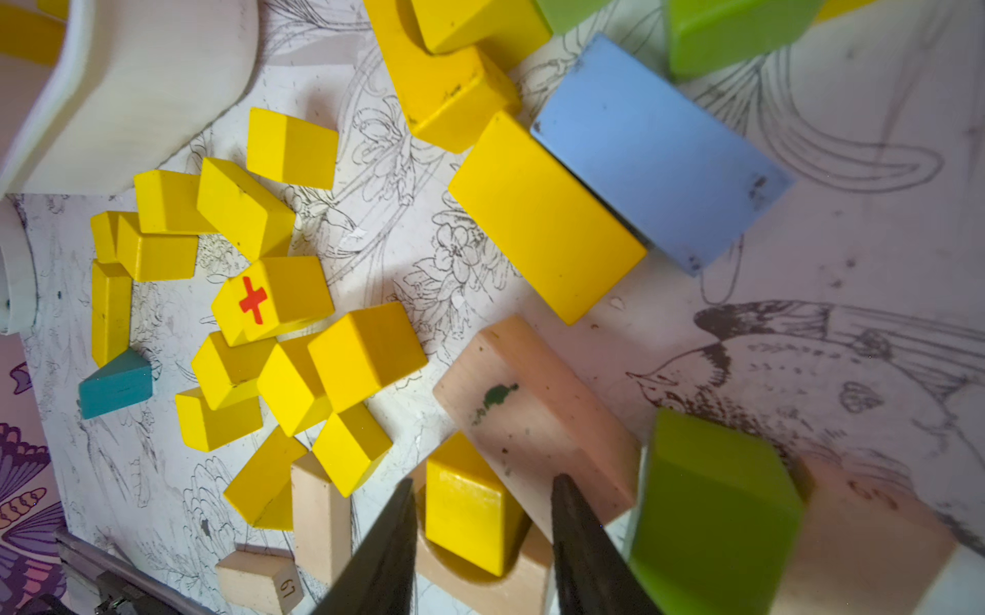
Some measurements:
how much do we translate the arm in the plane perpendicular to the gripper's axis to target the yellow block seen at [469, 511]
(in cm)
left 0.5, down 2.0

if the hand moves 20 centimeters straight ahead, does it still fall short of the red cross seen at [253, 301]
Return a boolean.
False

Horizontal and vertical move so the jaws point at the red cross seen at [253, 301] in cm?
left 10.4, up 1.9

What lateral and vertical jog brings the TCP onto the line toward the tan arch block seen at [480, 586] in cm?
left 0.1, down 4.2

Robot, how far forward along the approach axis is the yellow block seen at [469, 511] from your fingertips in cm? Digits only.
1.0

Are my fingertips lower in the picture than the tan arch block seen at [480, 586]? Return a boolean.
False

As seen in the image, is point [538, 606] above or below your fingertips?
Below

